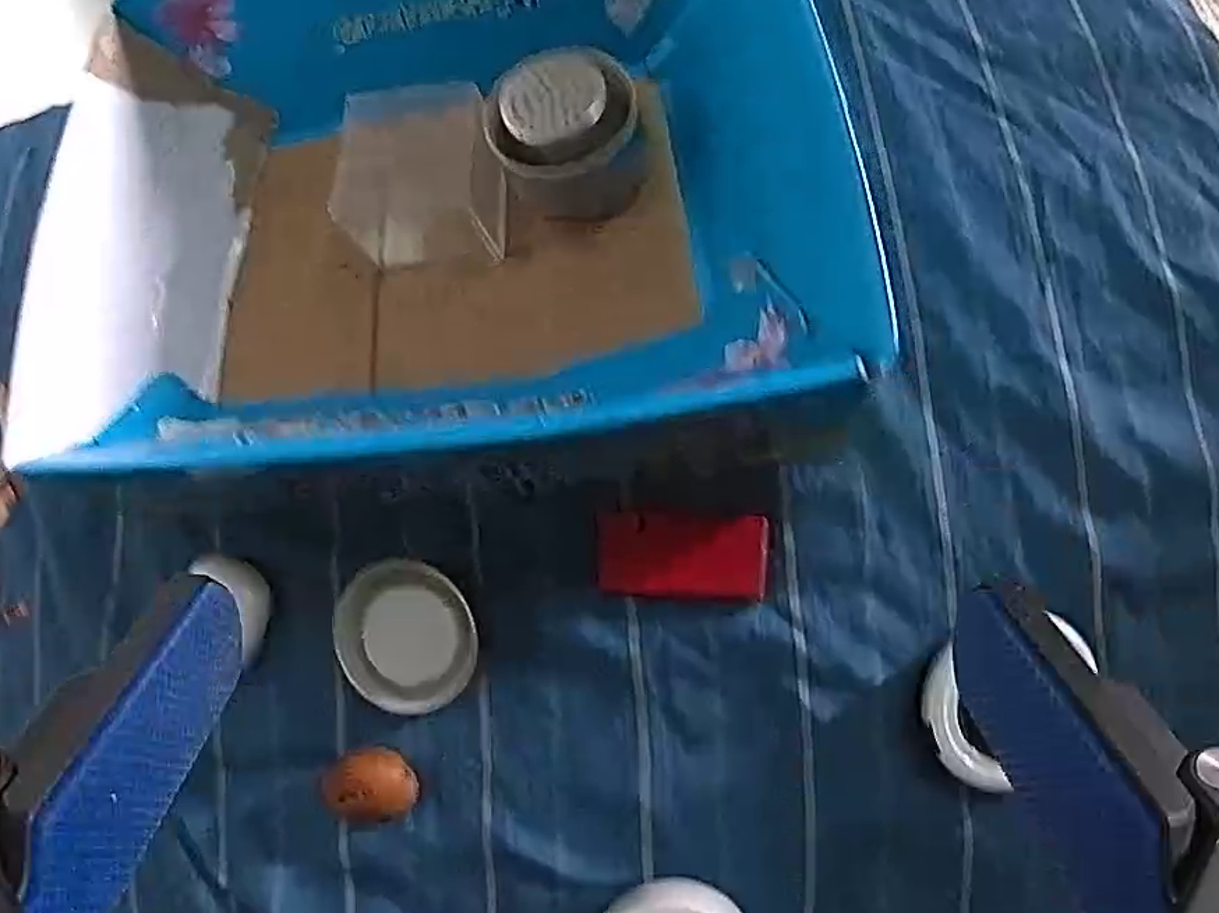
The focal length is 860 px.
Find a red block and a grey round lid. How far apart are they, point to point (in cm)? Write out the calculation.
Red block: at (682, 555), depth ≈ 33.2 cm
Grey round lid: at (407, 634), depth ≈ 32.2 cm
Gap across the image ≈ 11.4 cm
Depth gap = 33.2 - 32.2 = 1.0 cm
Distance = √(gap across the image² + depth gap²) = √(11.4² + 1.0²) = 11.4 cm
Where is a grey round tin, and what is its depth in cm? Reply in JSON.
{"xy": [568, 137], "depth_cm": 34.9}
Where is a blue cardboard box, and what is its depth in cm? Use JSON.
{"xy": [812, 130], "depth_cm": 29.9}
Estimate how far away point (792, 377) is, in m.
0.245
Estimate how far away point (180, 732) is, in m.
0.087
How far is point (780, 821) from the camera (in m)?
0.291
